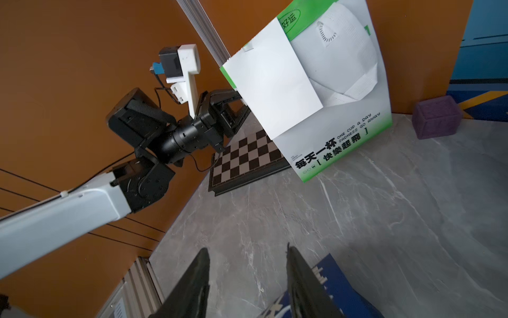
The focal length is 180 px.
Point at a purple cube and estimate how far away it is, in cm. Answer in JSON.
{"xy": [437, 117], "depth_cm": 34.9}
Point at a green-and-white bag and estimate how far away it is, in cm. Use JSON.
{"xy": [343, 132], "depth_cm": 30.3}
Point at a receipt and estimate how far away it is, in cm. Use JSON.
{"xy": [271, 82], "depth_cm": 25.4}
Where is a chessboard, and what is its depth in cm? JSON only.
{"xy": [248, 157], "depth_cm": 58.3}
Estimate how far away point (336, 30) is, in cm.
22.8
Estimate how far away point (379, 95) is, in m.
0.277
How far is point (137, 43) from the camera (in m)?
0.507
